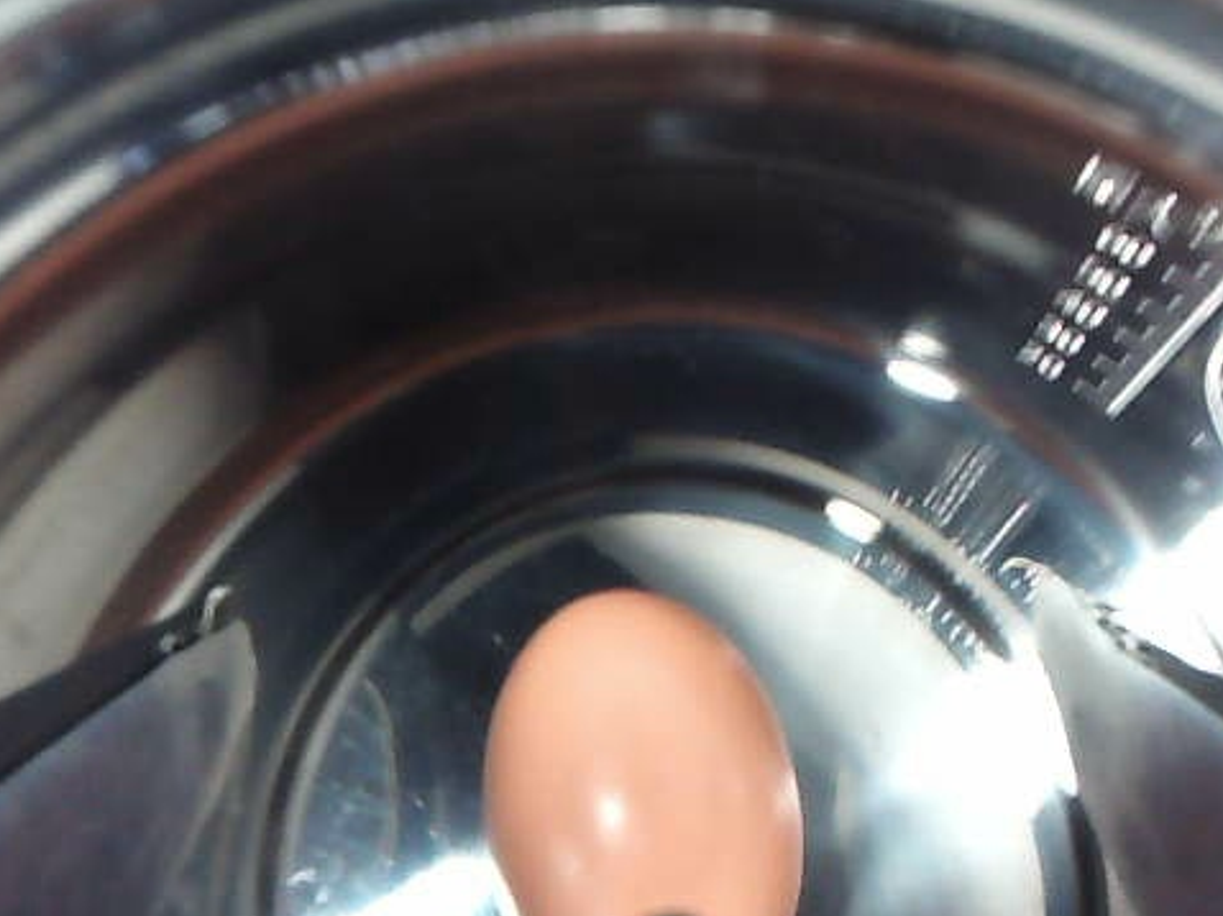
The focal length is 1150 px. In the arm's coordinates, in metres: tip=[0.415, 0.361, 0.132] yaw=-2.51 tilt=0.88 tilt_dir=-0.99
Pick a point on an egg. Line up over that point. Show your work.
Egg: pixel (640, 773)
Going straight down, the gripper lands at: (642, 669)
Error right in the picture ≈ 0.000 m
Error up in the picture ≈ -0.014 m
Picture right, in the arm's axes = (cos(yaw), sin(yaw)) = (cos(-2.51), sin(-2.51)) = (-0.807, -0.590)
Picture up, in the arm's axes = (-sin(yaw), cos(yaw)) = (0.590, -0.807)
Move = error right × picture right + error up × picture up = 0.000 × (-0.807, -0.590) + (-0.014) × (0.590, -0.807) = (-0.008, 0.011) m
Target = tip + move = (0.415, 0.361) + (-0.008, 0.011) = (0.407, 0.372) m
Length of the move = √((-0.008)² + 0.011²) = 0.014 m
Already lined up (within 0.02 m)? 0.014 < 0.02, so yes
